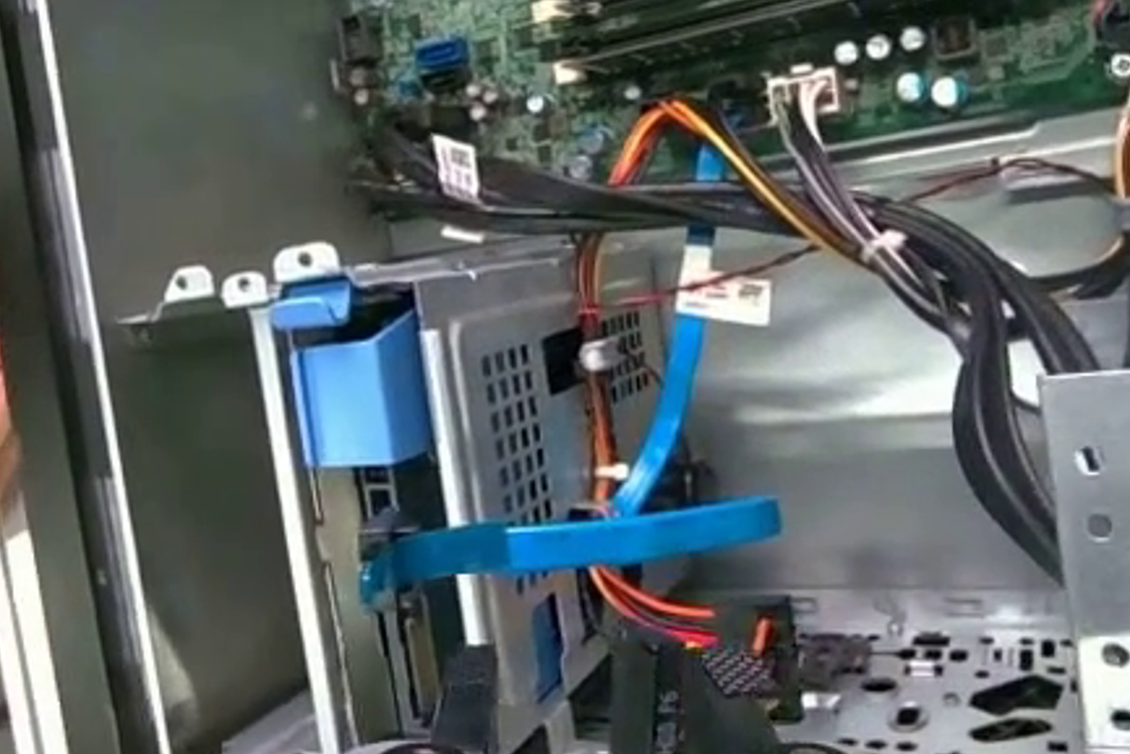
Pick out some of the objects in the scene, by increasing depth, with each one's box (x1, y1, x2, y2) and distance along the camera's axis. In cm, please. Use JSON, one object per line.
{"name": "silver metal bracket", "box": [274, 243, 344, 287], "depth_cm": 21.8}
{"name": "black cable bundle", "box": [358, 120, 1125, 577], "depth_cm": 23.9}
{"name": "silver metal bracket", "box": [120, 266, 269, 350], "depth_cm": 24.4}

